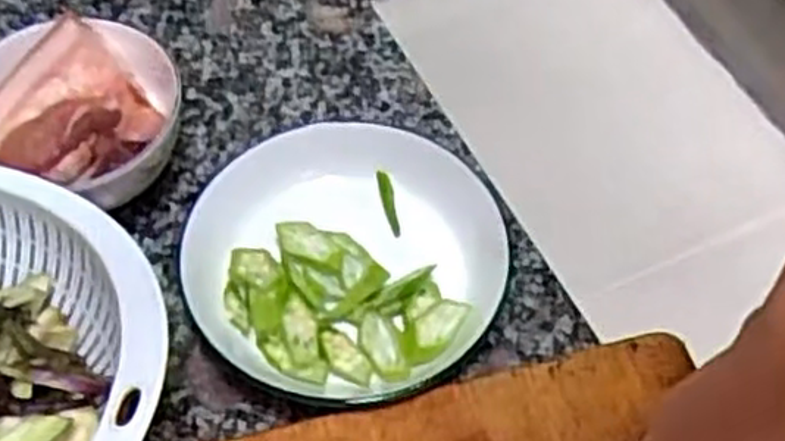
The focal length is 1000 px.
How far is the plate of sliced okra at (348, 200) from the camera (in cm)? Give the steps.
Endpoints: (178, 262), (509, 262)
True span ≈ 18.1 cm
Apparent span = 509 − 178 = 331 px
Distance = focal length × true span / apparent span = 1000 × 18.1 / 331 = 54.7 cm
